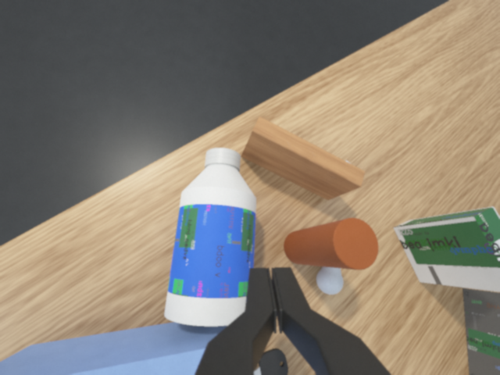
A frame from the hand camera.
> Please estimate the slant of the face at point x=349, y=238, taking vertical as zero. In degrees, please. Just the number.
90
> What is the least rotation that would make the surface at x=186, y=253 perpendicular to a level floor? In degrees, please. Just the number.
48
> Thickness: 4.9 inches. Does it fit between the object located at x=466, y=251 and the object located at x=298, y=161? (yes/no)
no
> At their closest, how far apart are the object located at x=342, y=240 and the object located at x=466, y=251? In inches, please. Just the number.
3.9
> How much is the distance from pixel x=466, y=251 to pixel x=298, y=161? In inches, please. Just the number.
6.3
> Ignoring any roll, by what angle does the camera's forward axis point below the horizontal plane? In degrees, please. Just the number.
70
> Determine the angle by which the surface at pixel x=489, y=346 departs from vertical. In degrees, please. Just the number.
0
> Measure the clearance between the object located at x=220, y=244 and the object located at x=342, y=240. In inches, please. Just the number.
1.5
